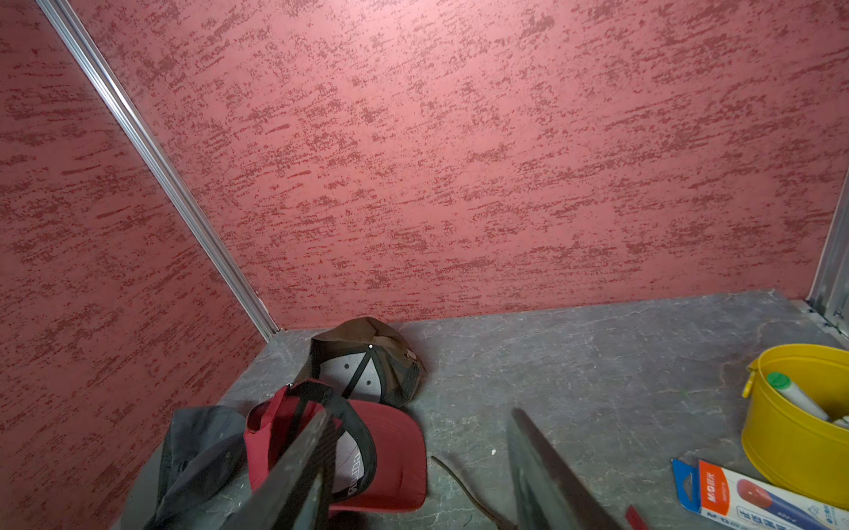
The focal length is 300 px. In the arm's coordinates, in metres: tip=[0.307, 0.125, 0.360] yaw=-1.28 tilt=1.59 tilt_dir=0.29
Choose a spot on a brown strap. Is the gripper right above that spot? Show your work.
Brown strap: pixel (484, 510)
Going straight down, the gripper lands: below the picture
Offset right in the picture ~ -0.039 m
Offset up in the picture ~ 0.146 m
Picture right, in the arm's axes = (cos(yaw), sin(yaw)) = (cos(-1.28), sin(-1.28)) = (0.287, -0.958)
Picture up, in the arm's axes = (-sin(yaw), cos(yaw)) = (0.958, 0.287)
Move = offset right * picture right + offset up * picture up = -0.039 * (0.287, -0.958) + 0.146 * (0.958, 0.287) = (0.129, 0.079) m
Target = tip + move = (0.307, 0.125) + (0.129, 0.079) = (0.436, 0.204) m
Length of the move = sqrt(0.129**2 + 0.079**2) = 0.151 m
Lined up (within 0.02 m)? 0.151 >= 0.02, so no
